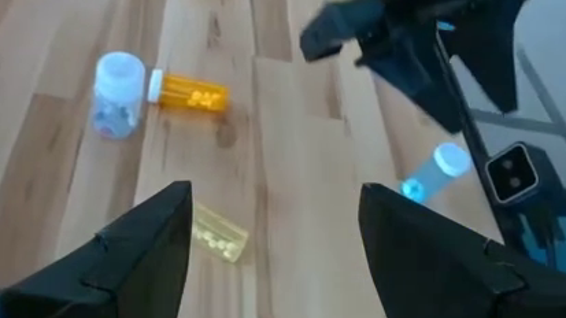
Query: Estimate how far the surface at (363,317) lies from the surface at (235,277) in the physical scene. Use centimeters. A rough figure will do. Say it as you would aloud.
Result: Ten centimetres.
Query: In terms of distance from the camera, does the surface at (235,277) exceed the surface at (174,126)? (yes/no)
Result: No.
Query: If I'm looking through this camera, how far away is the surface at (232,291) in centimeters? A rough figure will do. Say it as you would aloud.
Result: Thirty centimetres.
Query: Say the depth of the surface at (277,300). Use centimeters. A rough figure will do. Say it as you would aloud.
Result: Thirty-one centimetres.
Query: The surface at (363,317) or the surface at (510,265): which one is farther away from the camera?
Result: The surface at (363,317).
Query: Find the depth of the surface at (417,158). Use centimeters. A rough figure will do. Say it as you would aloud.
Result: Forty-three centimetres.
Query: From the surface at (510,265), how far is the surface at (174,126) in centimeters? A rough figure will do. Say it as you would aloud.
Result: Thirty-one centimetres.
